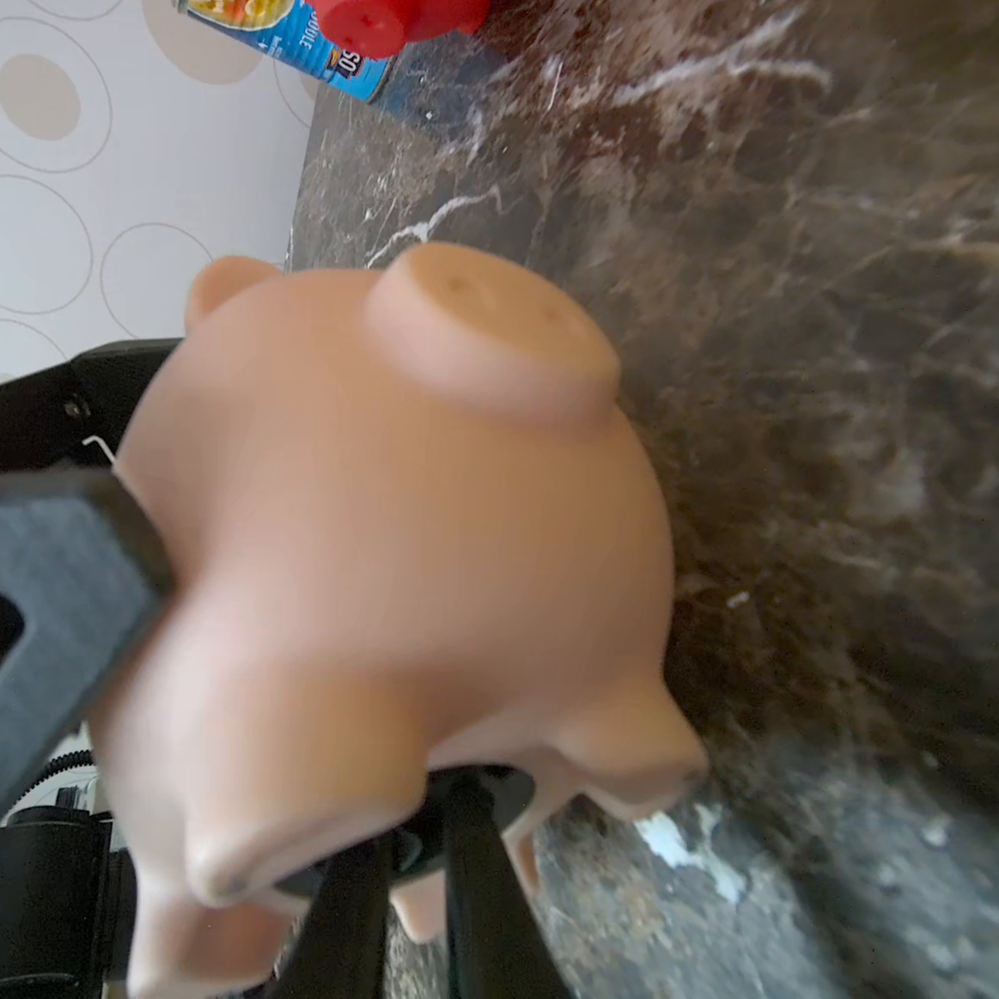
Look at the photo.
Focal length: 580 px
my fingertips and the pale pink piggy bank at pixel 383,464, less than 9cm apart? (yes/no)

Yes.

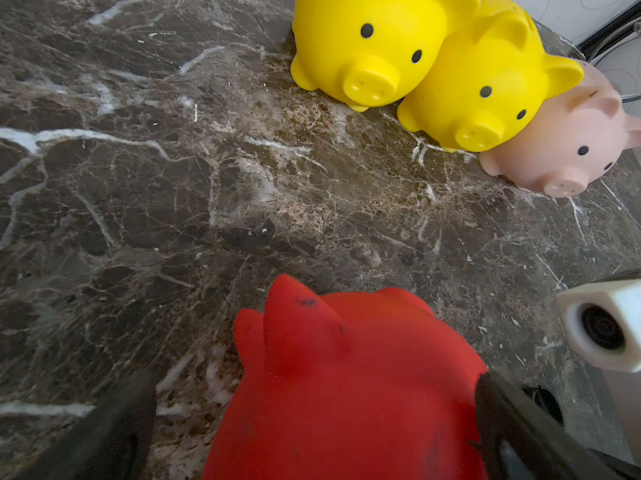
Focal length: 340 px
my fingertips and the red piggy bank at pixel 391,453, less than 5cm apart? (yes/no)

Yes.

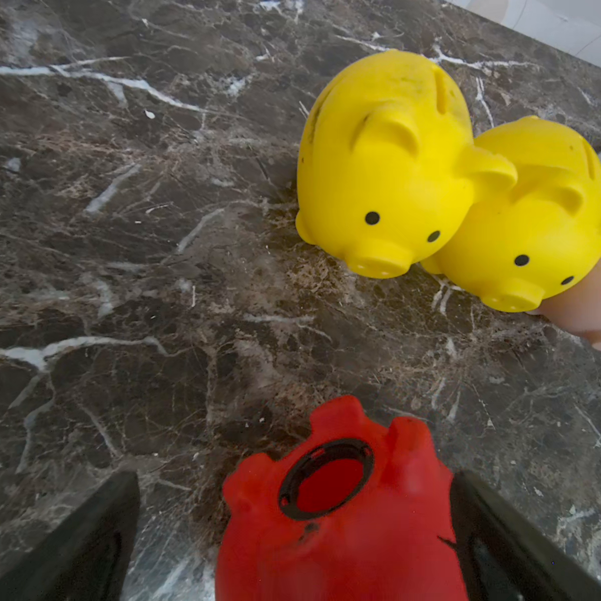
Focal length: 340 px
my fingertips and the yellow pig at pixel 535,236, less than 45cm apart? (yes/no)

Yes.

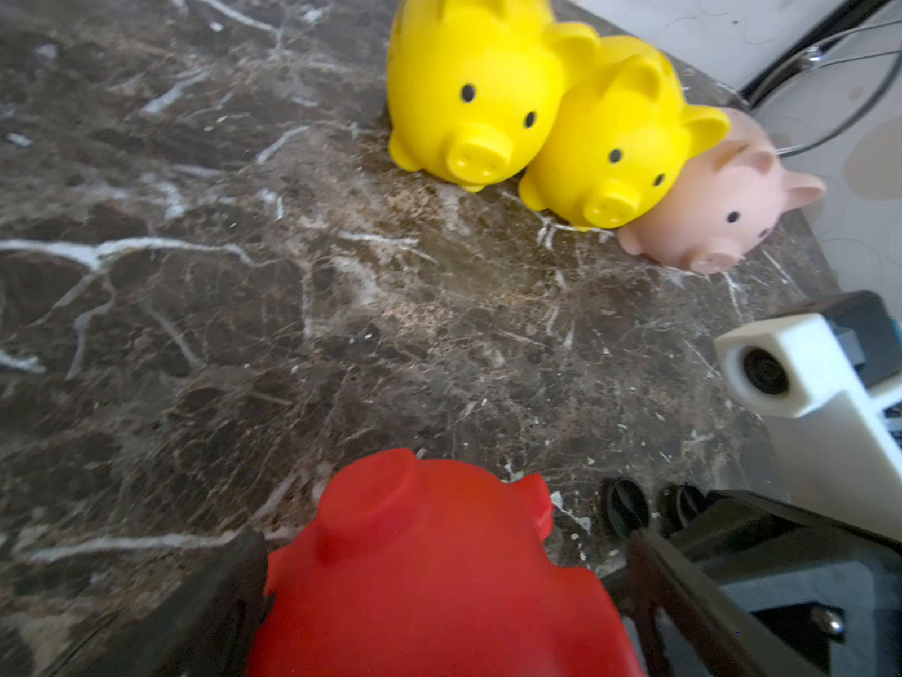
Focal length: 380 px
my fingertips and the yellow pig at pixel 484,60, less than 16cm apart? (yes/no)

No.

